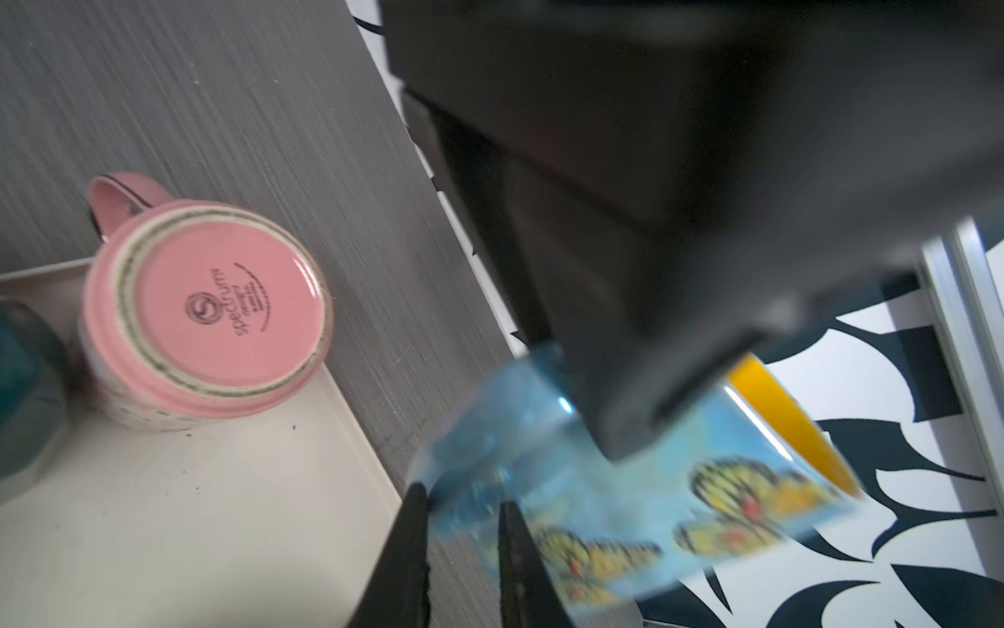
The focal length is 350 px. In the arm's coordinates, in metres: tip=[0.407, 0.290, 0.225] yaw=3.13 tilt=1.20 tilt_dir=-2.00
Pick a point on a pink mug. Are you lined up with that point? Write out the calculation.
Pink mug: pixel (207, 319)
Where the gripper would land if it went straight down: (231, 537)
Gap right in the picture ≈ -0.064 m
Gap up in the picture ≈ 0.066 m
Picture right, in the arm's axes = (cos(yaw), sin(yaw)) = (cos(3.13), sin(3.13)) = (-1.000, 0.012)
Picture up, in the arm's axes = (-sin(yaw), cos(yaw)) = (-0.012, -1.000)
Move = gap right × picture right + gap up × picture up = -0.064 × (-1.000, 0.012) + 0.066 × (-0.012, -1.000) = (0.063, -0.067) m
New position = tip + move = (0.407, 0.290) + (0.063, -0.067) = (0.470, 0.223) m
Length of the move = √(0.063² + (-0.067)²) = 0.092 m
Lined up (within 0.02 m)? 0.092 ≥ 0.02, so no
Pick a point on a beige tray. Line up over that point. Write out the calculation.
Beige tray: pixel (228, 524)
Where the gripper would land if it went straight down: (231, 537)
Gap right in the picture ≈ -0.004 m
Gap up in the picture ≈ 0.006 m
Picture right, in the arm's axes = (cos(yaw), sin(yaw)) = (cos(3.13), sin(3.13)) = (-1.000, 0.012)
Picture up, in the arm's axes = (-sin(yaw), cos(yaw)) = (-0.012, -1.000)
Move = gap right × picture right + gap up × picture up = -0.004 × (-1.000, 0.012) + 0.006 × (-0.012, -1.000) = (0.004, -0.006) m
New position = tip + move = (0.407, 0.290) + (0.004, -0.006) = (0.411, 0.284) m
Length of the move = √(0.004² + (-0.006)²) = 0.007 m
Already lined up (within 0.02 m)? 0.007 < 0.02, so yes
